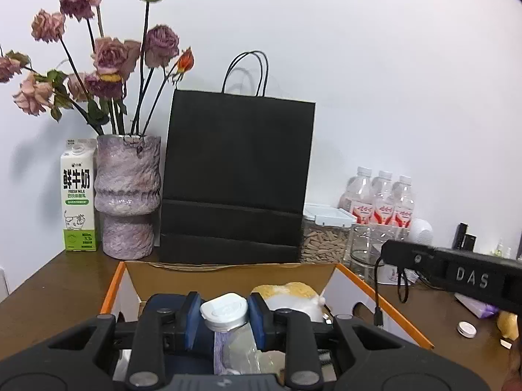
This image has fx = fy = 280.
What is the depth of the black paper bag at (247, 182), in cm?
48.9
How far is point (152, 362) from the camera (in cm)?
6.7
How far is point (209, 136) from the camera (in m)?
0.452
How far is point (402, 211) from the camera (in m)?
0.541
